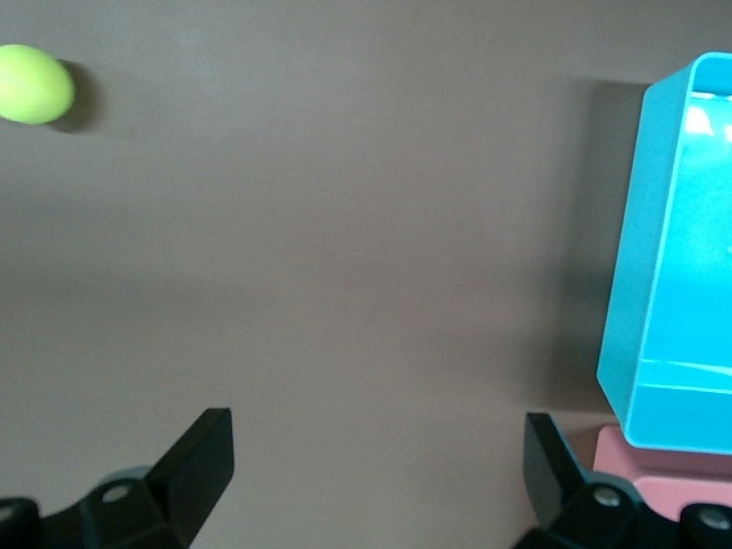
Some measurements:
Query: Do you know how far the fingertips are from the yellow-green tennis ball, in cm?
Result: Roughly 44.1 centimetres
